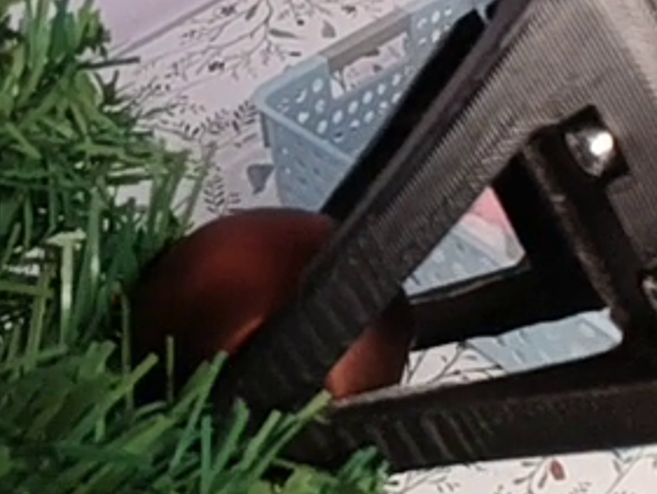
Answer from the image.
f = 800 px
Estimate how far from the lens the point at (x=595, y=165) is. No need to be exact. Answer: 4 in
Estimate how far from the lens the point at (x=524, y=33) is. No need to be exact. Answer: 4 in
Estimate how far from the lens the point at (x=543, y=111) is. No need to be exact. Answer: 4 in
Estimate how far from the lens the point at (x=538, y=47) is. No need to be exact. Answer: 4 in
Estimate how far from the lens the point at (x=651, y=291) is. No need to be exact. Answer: 4 in
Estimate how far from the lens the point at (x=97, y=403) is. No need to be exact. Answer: 4 in
